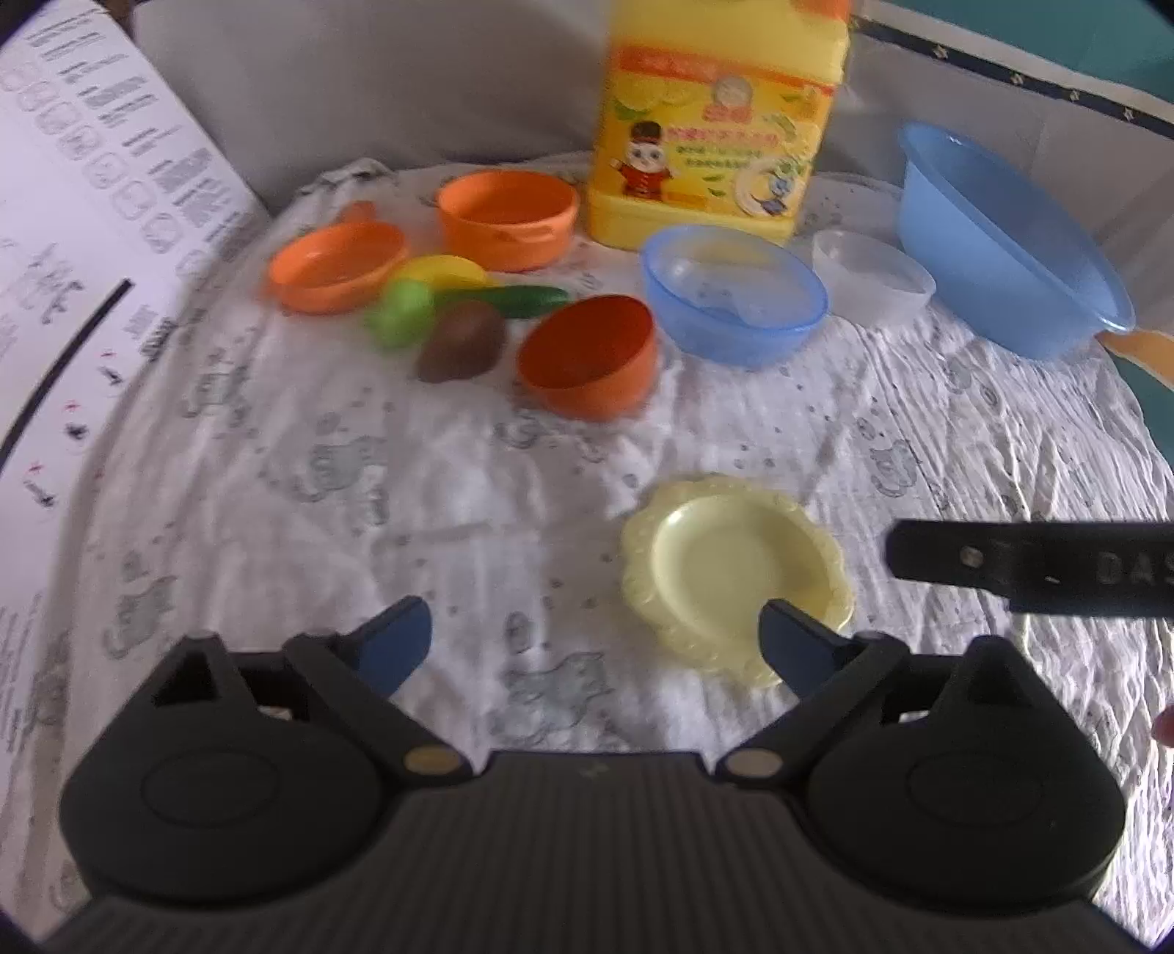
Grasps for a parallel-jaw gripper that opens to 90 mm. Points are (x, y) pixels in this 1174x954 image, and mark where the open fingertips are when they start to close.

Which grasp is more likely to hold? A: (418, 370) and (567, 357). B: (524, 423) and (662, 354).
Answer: B

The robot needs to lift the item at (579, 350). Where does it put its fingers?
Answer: [[498, 365], [673, 376]]

